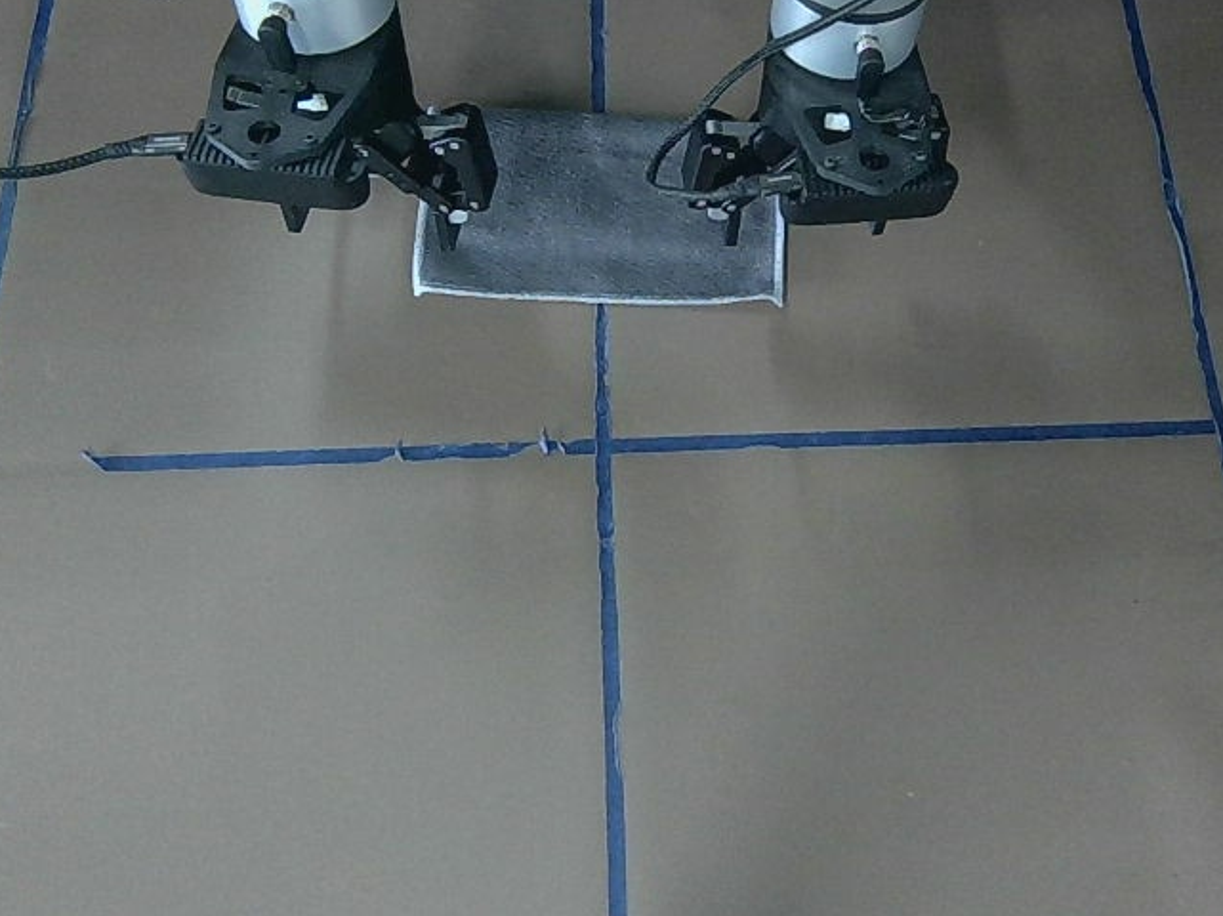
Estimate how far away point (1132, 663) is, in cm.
79.1
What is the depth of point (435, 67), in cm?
94.6
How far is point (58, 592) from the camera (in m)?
0.78
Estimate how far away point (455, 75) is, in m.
0.94
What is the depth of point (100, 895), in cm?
71.9
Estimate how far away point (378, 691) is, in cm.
76.8
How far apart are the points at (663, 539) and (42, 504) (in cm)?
37.9
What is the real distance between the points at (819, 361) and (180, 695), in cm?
43.5
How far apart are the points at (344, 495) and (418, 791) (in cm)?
18.1
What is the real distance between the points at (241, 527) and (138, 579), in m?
0.06
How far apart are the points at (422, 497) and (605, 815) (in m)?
0.22
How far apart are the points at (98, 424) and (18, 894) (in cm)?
26.7
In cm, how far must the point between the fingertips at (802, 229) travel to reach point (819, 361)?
9.6
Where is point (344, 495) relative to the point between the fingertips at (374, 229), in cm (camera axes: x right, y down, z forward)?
-2.7, 16.2, 3.4
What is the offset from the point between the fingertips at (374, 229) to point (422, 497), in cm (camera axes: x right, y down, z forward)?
2.1, 16.4, 3.6
